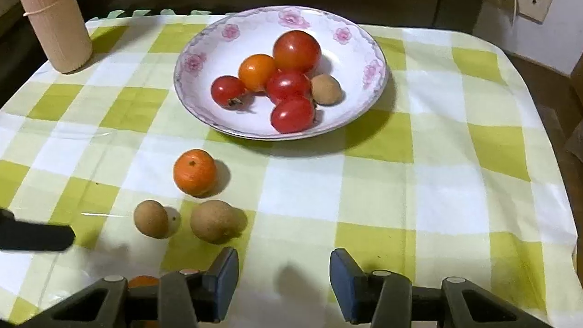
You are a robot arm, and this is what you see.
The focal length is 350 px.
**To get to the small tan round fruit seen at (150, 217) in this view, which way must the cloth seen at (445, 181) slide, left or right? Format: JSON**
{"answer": "left"}

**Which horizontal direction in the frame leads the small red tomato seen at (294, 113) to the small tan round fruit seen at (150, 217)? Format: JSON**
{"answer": "left"}

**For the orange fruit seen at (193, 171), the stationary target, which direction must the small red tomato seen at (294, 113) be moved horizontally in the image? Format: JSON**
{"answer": "left"}

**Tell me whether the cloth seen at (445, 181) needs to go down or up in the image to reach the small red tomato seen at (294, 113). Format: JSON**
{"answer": "up"}

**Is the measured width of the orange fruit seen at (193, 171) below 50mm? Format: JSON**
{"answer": true}

